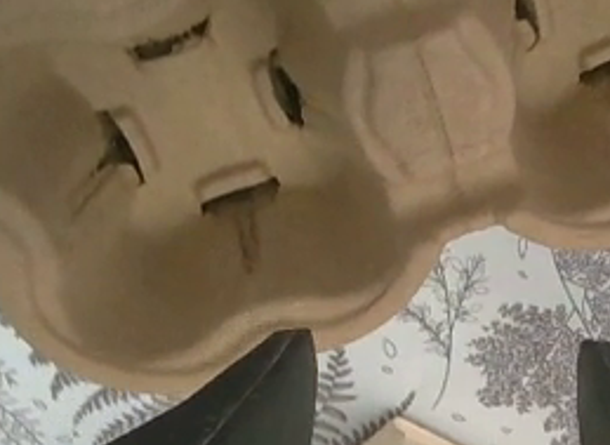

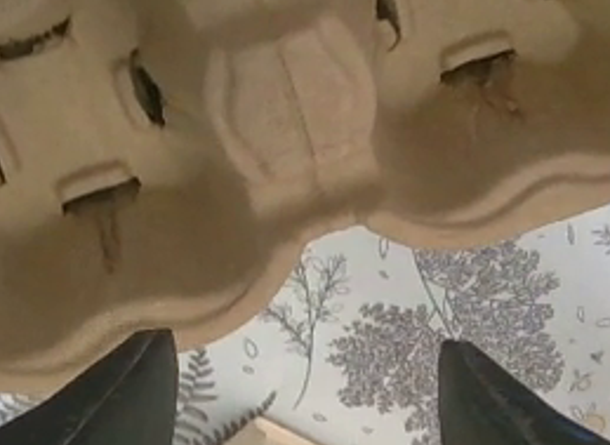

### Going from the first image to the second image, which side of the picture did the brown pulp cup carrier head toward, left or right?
left

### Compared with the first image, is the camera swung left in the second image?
no

